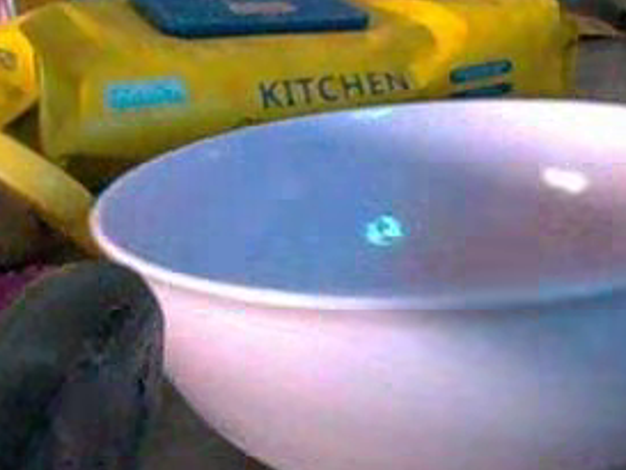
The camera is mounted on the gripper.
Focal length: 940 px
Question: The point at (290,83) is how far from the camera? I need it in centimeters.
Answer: 35.4 centimeters

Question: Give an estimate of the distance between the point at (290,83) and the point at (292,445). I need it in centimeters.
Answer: 22.6 centimeters

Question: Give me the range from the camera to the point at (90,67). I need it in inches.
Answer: 13.1 inches

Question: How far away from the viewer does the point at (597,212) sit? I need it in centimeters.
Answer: 22.2 centimeters

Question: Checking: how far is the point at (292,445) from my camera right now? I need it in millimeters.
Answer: 146 millimeters

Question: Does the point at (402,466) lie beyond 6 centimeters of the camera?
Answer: yes

